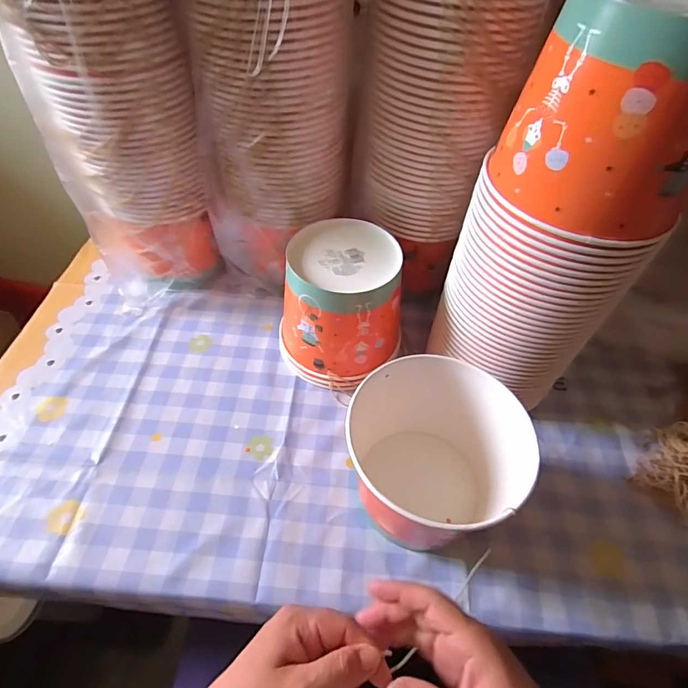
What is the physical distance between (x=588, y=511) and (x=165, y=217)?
0.619m

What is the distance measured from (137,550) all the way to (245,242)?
378 mm

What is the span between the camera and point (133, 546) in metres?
0.424

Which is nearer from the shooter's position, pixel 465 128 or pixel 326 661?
pixel 326 661

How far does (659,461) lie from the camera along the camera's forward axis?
482mm

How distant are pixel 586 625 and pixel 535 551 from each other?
0.071 meters

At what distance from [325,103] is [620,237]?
0.317m

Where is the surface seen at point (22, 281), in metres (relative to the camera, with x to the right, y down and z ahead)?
(-0.796, -0.154, 1.037)

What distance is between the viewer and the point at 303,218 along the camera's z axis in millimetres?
543

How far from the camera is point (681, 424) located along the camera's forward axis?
1.691 feet

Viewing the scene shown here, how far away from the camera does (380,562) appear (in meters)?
0.424

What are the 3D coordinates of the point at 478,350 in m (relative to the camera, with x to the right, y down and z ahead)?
(0.152, 0.008, 0.477)

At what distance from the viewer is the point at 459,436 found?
1.511 ft

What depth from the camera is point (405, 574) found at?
42.0 centimetres

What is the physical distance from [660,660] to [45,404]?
0.894 meters

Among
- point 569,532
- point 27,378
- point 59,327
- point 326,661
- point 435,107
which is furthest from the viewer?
point 59,327

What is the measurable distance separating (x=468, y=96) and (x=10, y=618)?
3.167ft

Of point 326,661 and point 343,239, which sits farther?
point 343,239

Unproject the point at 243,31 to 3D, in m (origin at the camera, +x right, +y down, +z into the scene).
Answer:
(-0.091, -0.284, 0.380)

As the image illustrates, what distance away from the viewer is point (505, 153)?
1.125ft

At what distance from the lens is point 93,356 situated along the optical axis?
1.903 feet

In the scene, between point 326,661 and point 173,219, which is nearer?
point 326,661

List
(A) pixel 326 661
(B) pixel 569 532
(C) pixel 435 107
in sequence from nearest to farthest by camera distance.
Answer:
1. (A) pixel 326 661
2. (C) pixel 435 107
3. (B) pixel 569 532
